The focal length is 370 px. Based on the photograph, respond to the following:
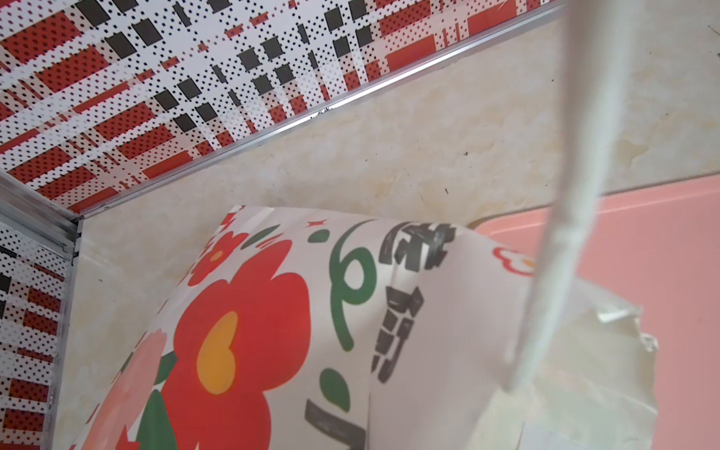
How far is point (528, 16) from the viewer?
0.495 metres

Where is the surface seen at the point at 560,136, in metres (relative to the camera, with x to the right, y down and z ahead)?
(0.200, -0.080, 0.368)

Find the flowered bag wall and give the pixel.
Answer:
(234, 362)

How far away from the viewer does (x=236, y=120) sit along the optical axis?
1.667ft

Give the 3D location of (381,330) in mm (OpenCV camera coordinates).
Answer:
(7, 34, 124)

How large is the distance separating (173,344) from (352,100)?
0.386 meters

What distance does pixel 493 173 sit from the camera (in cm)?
36.6

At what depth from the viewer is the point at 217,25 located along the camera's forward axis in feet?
1.376

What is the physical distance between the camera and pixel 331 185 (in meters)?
0.411

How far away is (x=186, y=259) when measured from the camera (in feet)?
1.344

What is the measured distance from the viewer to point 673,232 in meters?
0.289

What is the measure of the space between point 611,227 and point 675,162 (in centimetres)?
8.9

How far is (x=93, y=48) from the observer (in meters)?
0.397

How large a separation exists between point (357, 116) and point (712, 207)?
35.0cm

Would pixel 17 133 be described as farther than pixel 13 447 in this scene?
Yes

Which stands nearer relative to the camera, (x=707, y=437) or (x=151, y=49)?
(x=707, y=437)

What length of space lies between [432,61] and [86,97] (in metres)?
0.413
